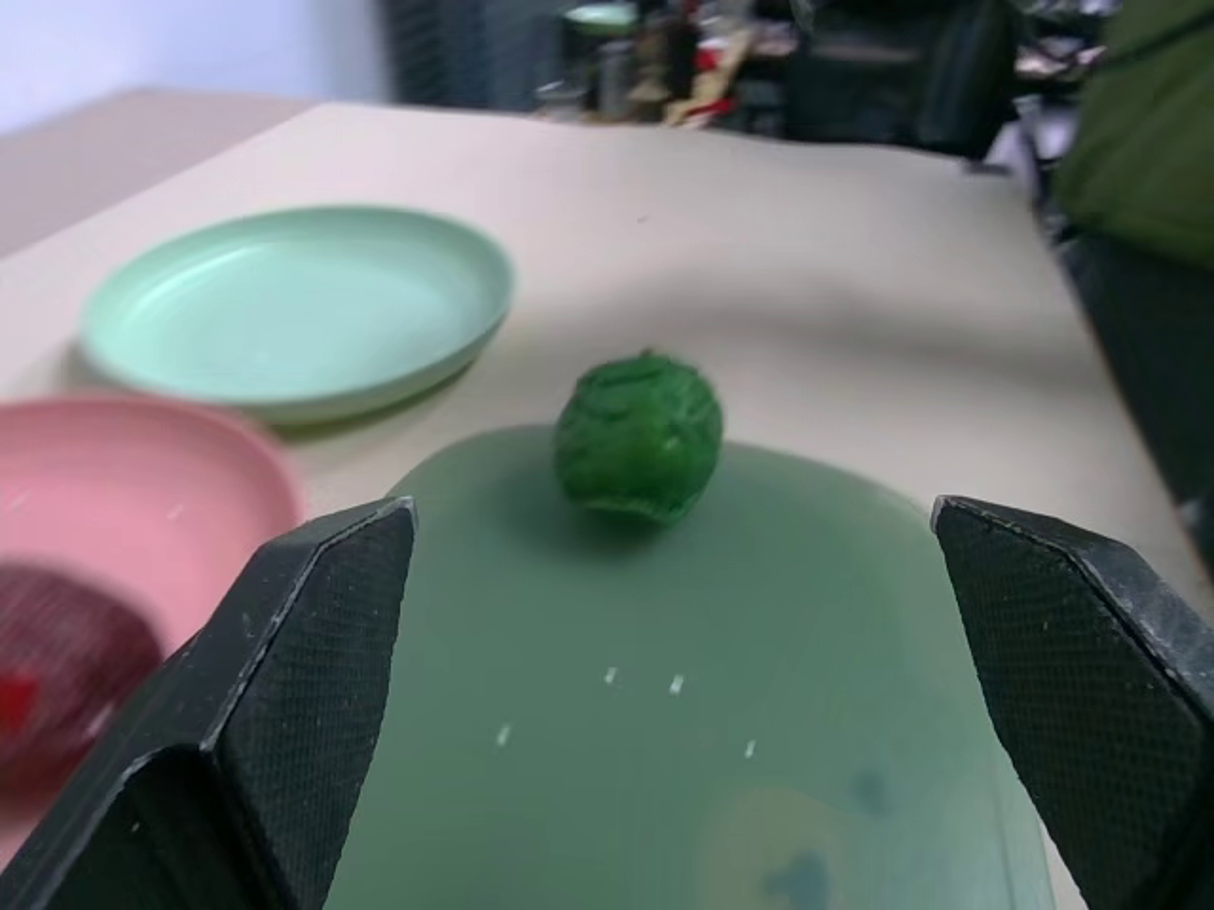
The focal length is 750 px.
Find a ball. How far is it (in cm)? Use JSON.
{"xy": [640, 436], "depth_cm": 23.0}
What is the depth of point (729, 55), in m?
1.131
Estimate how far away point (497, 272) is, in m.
0.378
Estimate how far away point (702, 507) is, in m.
0.269
